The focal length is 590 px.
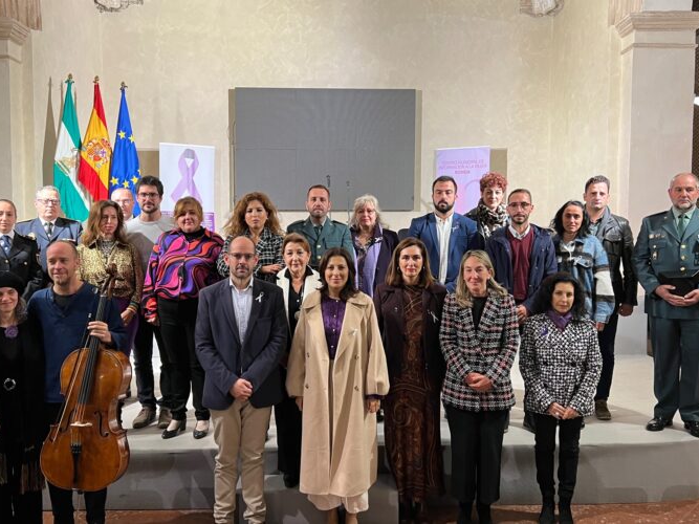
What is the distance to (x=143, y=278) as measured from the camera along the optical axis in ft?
11.2

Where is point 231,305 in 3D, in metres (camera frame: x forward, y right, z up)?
(2.76, -0.55, -0.20)

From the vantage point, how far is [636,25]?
5.54 meters

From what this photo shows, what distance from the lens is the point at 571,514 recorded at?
3114 mm

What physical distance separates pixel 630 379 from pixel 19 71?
19.7 feet

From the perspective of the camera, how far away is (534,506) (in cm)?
330

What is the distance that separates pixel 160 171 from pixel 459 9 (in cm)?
417

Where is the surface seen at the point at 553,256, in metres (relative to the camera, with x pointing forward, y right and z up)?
(3.43, 1.17, 0.03)

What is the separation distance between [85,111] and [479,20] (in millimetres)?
4880

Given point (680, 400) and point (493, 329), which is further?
point (680, 400)

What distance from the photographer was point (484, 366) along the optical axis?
283cm

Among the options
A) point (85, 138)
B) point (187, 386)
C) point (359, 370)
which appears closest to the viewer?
point (359, 370)

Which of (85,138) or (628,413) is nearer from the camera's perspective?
(628,413)

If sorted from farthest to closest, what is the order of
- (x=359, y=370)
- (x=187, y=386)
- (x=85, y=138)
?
(x=85, y=138) → (x=187, y=386) → (x=359, y=370)

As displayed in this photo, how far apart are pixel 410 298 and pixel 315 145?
479 centimetres

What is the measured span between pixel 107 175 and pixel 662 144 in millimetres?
5713

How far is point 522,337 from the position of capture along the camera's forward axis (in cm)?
299

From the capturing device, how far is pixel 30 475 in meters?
2.50

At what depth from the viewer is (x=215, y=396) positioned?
2.71 meters

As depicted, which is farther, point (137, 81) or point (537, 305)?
point (137, 81)

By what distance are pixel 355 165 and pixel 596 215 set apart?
409 cm

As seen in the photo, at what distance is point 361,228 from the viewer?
361 centimetres

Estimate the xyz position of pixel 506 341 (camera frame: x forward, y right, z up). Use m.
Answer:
(2.85, 0.75, -0.38)
